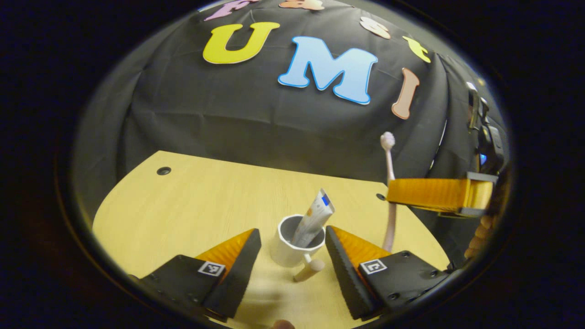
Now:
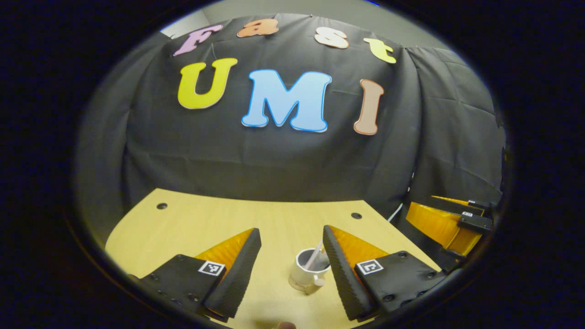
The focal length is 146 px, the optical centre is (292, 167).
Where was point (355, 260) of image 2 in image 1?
on the gripper
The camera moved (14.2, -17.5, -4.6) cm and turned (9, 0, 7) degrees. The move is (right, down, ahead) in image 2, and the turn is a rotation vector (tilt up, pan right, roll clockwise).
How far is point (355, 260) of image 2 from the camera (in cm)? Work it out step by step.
Same point in image 1: it moves with the camera, so can't triangulate
Depth ~ 6.9 cm
